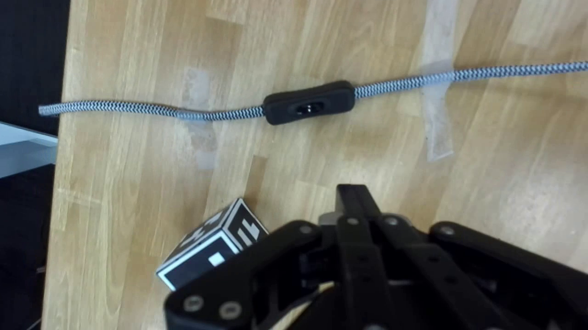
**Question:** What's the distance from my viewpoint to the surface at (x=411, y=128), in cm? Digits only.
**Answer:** 22.6

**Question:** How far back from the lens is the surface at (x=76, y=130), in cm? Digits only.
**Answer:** 23.9

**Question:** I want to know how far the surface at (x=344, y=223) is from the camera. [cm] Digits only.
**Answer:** 12.5

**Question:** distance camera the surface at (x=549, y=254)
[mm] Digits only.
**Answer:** 243

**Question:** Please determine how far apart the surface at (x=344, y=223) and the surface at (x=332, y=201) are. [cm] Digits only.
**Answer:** 11.6

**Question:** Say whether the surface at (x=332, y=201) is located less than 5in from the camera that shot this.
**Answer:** No

